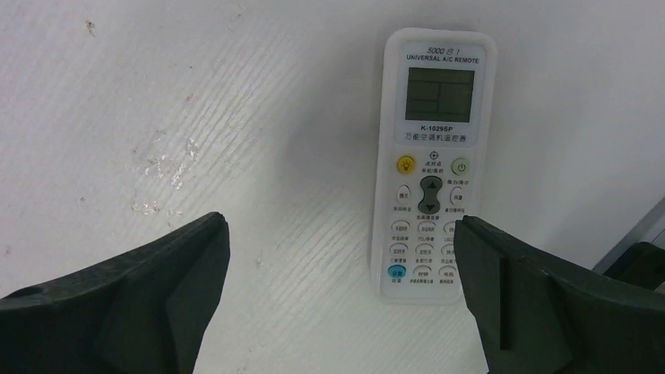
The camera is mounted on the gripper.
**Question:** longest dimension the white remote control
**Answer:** 12.9 cm.

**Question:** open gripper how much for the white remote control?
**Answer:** 4.8 cm.

